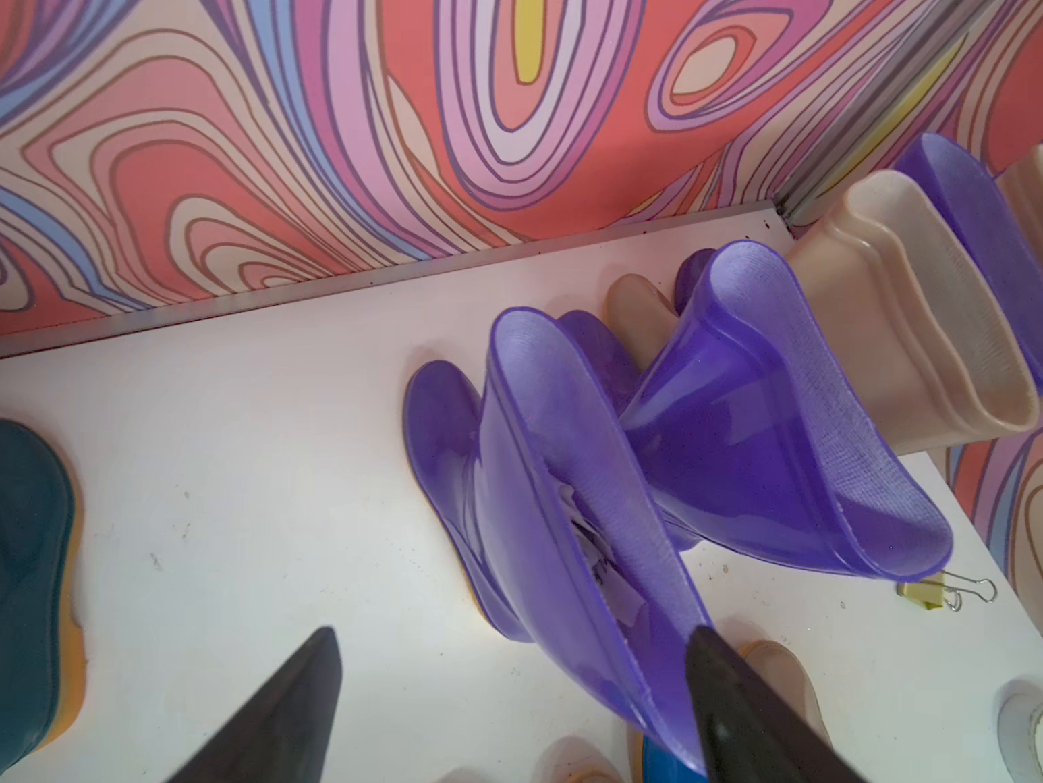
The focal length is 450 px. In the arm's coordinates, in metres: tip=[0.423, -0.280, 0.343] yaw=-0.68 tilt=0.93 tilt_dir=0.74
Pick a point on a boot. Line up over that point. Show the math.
Boot: pixel (525, 468)
Where the gripper would land: (437, 635)
Offset right in the picture: about 0.017 m
Offset up in the picture: about 0.058 m
Picture right, in the arm's axes = (cos(yaw), sin(yaw)) = (cos(-0.68), sin(-0.68)) = (0.778, -0.629)
Picture up, in the arm's axes = (-sin(yaw), cos(yaw)) = (0.629, 0.778)
Move = offset right * picture right + offset up * picture up = 0.017 * (0.778, -0.629) + 0.058 * (0.629, 0.778) = (0.050, 0.034) m
New position = tip + move = (0.423, -0.280) + (0.050, 0.034) = (0.473, -0.246) m
Distance to move = sqrt(0.050^2 + 0.034^2) = 0.060 m
Lined up before the move (within 0.02 m)? 0.060 >= 0.02, so no
